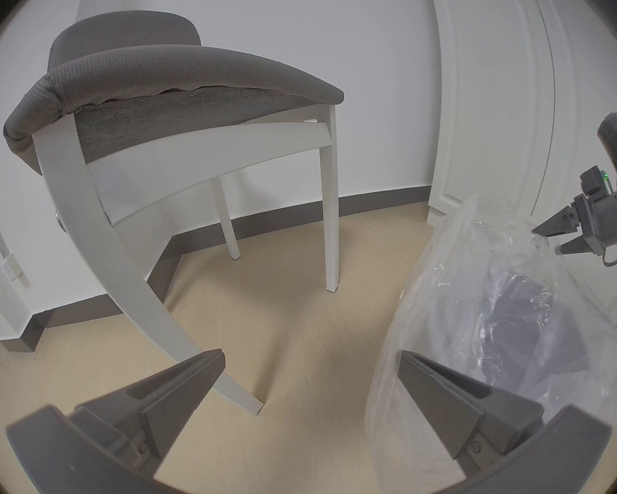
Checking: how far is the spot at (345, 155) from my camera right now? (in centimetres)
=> Estimated at 72.4 centimetres.
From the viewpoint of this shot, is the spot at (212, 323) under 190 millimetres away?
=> no
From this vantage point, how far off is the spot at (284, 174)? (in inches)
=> I'd say 27.4 inches.
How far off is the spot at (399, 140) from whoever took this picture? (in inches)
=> Its depth is about 29.5 inches.
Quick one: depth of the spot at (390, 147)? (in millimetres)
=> Depth: 756 millimetres.
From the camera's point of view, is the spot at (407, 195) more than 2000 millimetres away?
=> no
